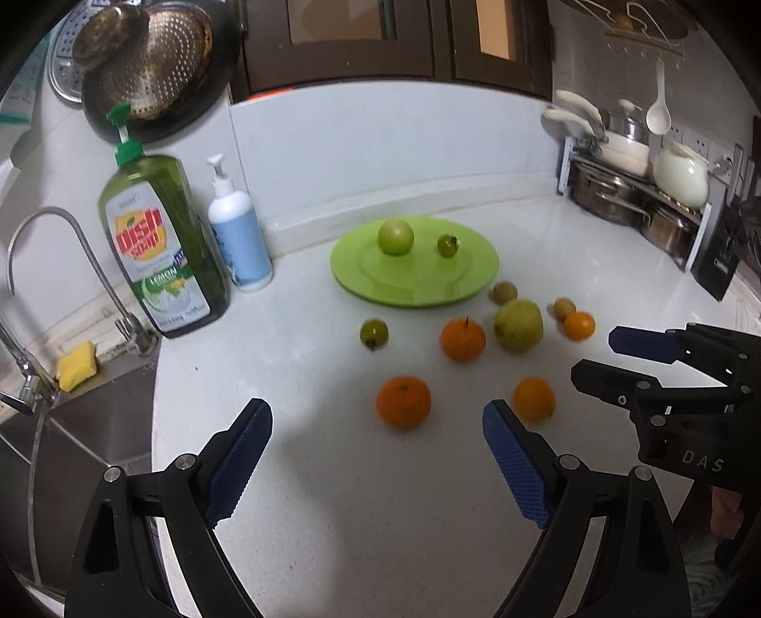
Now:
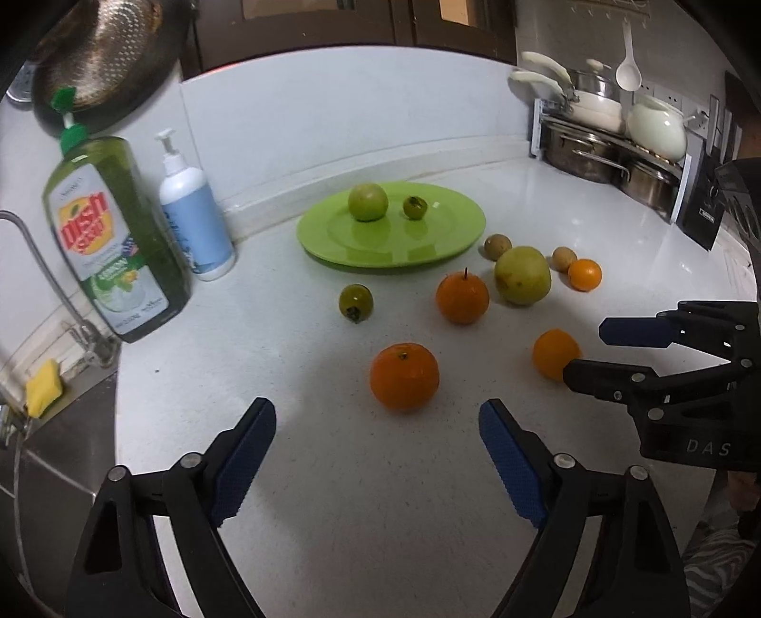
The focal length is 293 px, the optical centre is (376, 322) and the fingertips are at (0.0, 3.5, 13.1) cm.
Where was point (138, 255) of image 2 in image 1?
[187, 266]
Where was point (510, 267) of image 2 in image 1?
[506, 318]
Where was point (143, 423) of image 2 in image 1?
[180, 412]
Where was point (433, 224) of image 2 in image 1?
[451, 264]
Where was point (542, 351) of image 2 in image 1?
[524, 395]
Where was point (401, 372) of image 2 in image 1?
[401, 399]
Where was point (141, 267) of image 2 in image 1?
[188, 277]
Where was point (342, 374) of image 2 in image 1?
[355, 394]
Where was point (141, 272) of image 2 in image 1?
[188, 281]
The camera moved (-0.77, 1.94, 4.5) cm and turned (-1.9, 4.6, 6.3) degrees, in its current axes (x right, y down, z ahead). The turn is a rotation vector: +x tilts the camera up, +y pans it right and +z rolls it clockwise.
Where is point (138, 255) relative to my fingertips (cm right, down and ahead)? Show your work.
In image 1: (187, 266)
Lens distortion: too large to triangulate
Depth by eye ≈ 21.0 cm
Right of the camera ≈ -23.3 cm
Down from the camera ≈ -6.6 cm
From the fingertips = (right, down, depth) - fingertips = (-23.3, -6.6, 21.0) - (0.0, 3.5, 13.1) = (-23.3, -10.1, 7.9) cm
Between the fingers? no
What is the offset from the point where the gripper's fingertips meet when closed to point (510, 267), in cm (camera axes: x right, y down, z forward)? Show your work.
In image 1: (506, 318)
Lens distortion: small
Without the rotation = (506, 318) rotated by (1.9, -4.6, -6.3) degrees = (477, 296)
Shift in x = 477 - 510 = -33 px
Pixels from centre = 477 - 376 = 101 px
Depth = (focal length · move right - pixels from centre · move ahead) / shift = (293 · (-0.77) - 101 · 4.5) / (-33) = (-225.61 - 454.5) / (-33) = -680.11 / (-33) = 20.6 cm
Right of the camera ≈ 10.3 cm
Down from the camera ≈ -4.2 cm
From the fingertips = (right, down, depth) - fingertips = (10.3, -4.2, 20.6) - (0.0, 3.5, 13.1) = (10.3, -7.7, 7.5) cm
Between the fingers? no
